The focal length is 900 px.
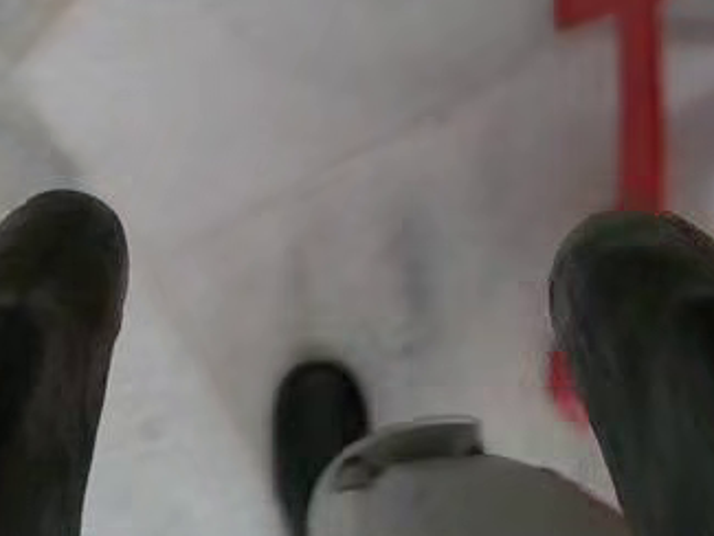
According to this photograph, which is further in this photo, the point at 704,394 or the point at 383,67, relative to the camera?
the point at 383,67

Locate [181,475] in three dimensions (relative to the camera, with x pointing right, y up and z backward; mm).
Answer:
(-128, -150, -638)

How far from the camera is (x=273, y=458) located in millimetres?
644

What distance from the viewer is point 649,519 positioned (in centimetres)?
8.5

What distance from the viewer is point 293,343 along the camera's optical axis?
645 millimetres

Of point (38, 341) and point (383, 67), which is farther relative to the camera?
point (383, 67)

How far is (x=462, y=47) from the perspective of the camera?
0.66 m

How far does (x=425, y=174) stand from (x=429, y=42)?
99 mm

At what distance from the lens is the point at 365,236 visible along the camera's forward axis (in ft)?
2.13

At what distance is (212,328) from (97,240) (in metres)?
0.55

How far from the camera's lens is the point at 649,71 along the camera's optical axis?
1.767 feet

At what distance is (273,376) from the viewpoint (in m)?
0.64

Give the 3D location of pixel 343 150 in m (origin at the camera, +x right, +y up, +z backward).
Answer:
(-0.012, 0.086, -0.650)

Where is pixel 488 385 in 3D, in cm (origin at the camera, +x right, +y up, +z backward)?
(9.3, -8.5, -65.8)

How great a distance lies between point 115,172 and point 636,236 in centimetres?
58.4

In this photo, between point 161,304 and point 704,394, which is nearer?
point 704,394

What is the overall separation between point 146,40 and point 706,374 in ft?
2.04

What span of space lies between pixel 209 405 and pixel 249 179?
16.7cm

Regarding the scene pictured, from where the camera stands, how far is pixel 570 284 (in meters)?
0.10

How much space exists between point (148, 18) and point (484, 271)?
312mm

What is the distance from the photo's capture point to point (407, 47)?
0.65 meters
